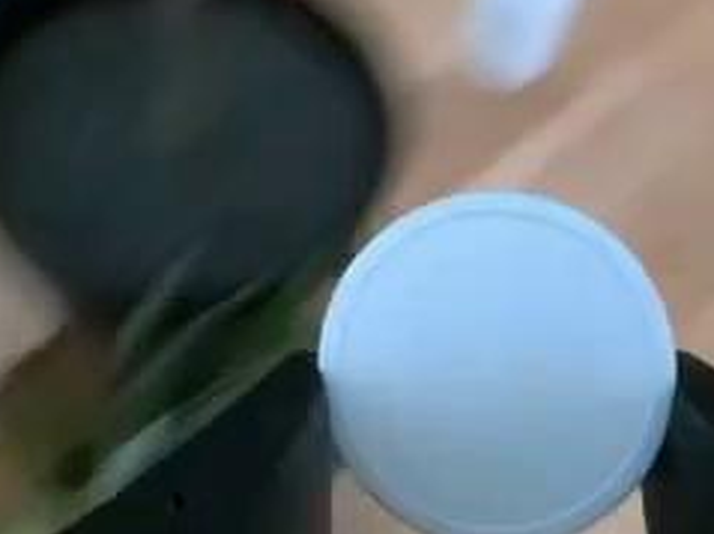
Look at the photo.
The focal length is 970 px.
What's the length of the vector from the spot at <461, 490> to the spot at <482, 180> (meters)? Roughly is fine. 0.28m.
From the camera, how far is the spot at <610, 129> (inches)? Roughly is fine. 15in.
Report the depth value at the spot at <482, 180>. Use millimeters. 361mm.
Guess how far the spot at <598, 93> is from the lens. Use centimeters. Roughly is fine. 40cm.
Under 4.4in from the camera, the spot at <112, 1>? No.
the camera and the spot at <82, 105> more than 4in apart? Yes.
